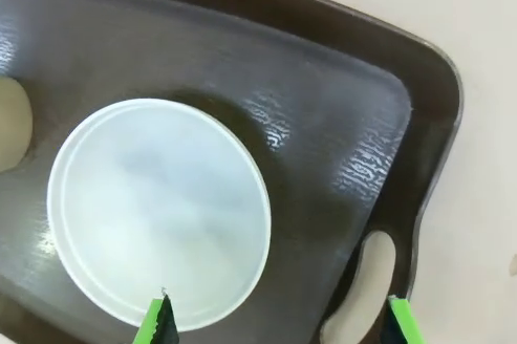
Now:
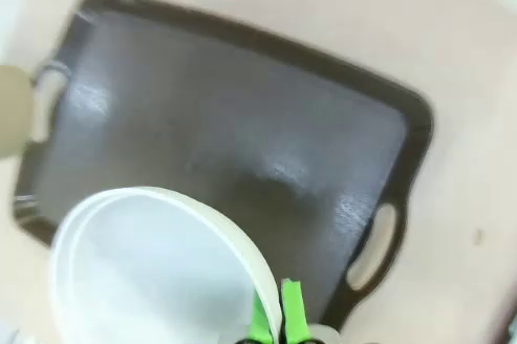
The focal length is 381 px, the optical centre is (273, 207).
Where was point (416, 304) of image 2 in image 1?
out of view
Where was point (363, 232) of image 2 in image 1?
[345, 268]
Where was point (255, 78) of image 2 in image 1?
[156, 36]
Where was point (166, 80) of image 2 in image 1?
[35, 58]
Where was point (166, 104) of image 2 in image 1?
[38, 95]
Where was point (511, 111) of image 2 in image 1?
out of view
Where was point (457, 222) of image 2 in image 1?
[488, 247]
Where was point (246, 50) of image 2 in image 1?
out of view
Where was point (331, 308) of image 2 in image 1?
out of view
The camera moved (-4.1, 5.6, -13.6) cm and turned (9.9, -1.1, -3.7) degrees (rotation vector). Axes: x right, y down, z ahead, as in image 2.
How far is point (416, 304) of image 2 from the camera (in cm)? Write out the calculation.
Match in image 1: out of view, so can't triangulate
Depth by eye: about 35.5 cm
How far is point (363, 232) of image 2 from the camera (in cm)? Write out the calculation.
Match in image 1: (345, 268)
Lens distortion: small
Without the rotation = (345, 268) rotated by (-9.9, 1.1, 3.7) degrees = (350, 344)
Shift in y = 344 - 232 = 112 px
Pixels from centre = 344 - 207 = 137 px
Depth = (focal length * move down - pixels from centre * move ahead) / shift = (381 * 5.6 - 137 * (-13.6)) / 112 = (2133.6 - (-1863.2)) / 112 = 3996.8 / 112 = 35.7 cm
